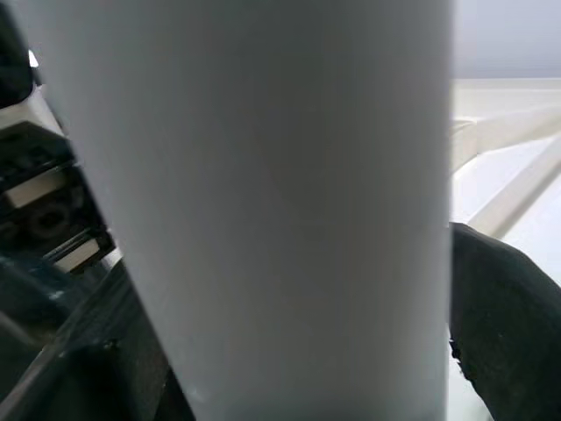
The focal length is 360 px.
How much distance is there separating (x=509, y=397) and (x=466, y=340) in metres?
0.01

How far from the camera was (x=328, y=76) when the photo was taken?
0.06m

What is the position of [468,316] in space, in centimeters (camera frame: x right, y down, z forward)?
(3.8, 2.2, 7.1)

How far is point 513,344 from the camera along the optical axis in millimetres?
62

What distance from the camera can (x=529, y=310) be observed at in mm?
60

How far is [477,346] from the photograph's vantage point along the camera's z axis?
69 millimetres

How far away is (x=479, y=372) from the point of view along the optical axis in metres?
0.07

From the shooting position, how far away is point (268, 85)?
0.178 ft

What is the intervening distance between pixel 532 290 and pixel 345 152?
4.1 cm

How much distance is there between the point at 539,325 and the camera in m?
0.06

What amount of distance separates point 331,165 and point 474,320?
0.04m

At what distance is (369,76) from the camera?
62 millimetres

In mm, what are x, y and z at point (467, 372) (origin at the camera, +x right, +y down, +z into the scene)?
(38, 34, 72)

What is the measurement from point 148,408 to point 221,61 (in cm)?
6.0

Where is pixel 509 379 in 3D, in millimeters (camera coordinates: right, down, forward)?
(41, 31, 63)

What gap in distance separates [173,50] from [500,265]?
6.9cm

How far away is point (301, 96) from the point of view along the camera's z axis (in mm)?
56
